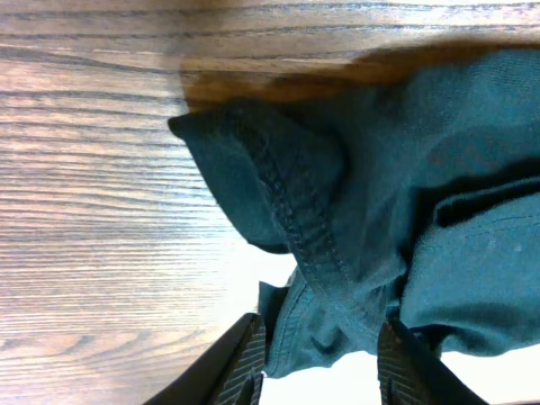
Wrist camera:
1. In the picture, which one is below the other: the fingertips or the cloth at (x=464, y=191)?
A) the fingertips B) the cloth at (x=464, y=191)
A
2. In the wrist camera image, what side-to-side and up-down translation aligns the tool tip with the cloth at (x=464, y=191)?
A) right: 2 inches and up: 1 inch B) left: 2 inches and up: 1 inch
A
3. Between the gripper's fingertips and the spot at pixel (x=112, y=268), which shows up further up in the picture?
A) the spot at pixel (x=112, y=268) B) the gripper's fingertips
A
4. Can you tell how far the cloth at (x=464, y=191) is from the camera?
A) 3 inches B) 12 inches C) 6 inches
C
